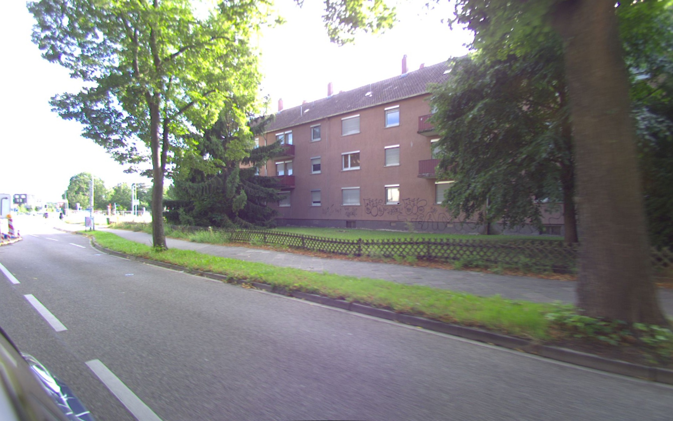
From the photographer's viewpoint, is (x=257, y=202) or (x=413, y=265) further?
(x=257, y=202)

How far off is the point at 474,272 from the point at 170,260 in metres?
8.96

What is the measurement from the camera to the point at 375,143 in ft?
85.7

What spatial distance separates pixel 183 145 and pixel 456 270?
10806 mm

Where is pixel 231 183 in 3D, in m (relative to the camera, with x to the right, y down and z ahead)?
(-6.89, -1.74, 24.19)

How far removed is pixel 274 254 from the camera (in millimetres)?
12869

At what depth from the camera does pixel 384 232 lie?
2558 cm

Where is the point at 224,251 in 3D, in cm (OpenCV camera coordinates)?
(-441, 170, 1440)

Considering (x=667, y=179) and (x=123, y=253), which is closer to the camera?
(x=667, y=179)

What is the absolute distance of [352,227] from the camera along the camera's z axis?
91.4 ft

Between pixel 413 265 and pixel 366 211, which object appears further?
pixel 366 211

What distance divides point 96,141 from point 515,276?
12.9 meters

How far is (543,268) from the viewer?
7.63 m

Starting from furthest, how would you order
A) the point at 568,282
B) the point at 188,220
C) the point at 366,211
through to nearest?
the point at 366,211 → the point at 188,220 → the point at 568,282

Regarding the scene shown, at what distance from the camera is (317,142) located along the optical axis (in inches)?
1197

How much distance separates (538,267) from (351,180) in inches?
807

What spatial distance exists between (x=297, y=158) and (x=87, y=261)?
21.1 m

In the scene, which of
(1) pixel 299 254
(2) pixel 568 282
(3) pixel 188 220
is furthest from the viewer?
(3) pixel 188 220

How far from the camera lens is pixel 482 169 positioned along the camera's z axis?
1212 cm

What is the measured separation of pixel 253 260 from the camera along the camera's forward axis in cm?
1155

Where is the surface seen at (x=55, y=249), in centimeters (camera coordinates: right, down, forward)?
(-1357, 192, 1717)

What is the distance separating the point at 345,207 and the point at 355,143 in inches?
196

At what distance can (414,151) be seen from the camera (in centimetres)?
2397
